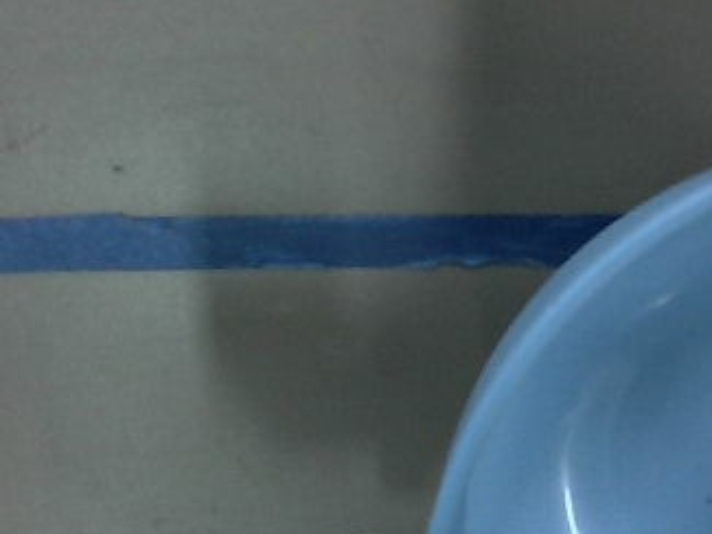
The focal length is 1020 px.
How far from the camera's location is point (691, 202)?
128mm

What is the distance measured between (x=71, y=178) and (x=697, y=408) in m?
0.121

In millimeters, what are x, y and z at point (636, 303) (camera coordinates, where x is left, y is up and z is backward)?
(-48, -6, -174)

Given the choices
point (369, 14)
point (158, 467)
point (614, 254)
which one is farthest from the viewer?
point (158, 467)

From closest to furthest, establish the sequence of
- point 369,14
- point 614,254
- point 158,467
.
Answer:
point 614,254 → point 369,14 → point 158,467

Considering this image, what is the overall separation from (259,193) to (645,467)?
87mm

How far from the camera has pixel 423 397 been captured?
19.4 cm

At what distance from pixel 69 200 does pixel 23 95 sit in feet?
0.065

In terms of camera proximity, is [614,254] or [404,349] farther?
[404,349]

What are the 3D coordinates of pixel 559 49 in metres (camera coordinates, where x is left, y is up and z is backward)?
(-0.036, 0.038, -0.178)

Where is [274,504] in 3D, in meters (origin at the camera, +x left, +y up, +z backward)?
(0.016, -0.047, -0.200)

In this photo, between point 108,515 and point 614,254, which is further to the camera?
point 108,515

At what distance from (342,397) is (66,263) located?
57mm

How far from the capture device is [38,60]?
17.9 centimetres

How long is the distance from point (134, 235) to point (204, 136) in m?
0.022

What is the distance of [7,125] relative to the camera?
18.2cm

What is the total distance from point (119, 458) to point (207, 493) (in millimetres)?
18

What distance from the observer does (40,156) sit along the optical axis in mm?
183

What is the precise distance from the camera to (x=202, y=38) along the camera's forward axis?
178mm

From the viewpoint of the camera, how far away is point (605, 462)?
0.186 meters

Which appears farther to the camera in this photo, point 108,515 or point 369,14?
point 108,515

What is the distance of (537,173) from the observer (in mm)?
183

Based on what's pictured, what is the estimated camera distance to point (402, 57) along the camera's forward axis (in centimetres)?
17.8
